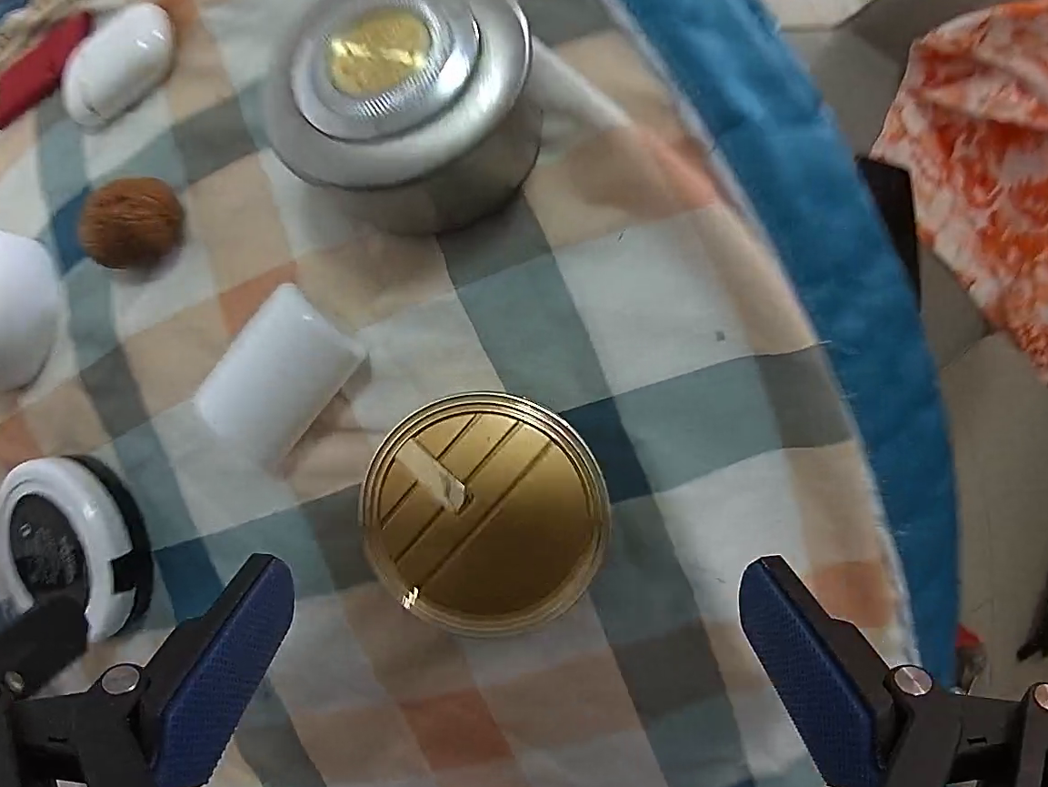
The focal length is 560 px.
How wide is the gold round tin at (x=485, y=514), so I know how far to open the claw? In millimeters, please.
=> About 63 millimeters.
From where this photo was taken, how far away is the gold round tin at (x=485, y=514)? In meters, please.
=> Close to 0.134 meters.
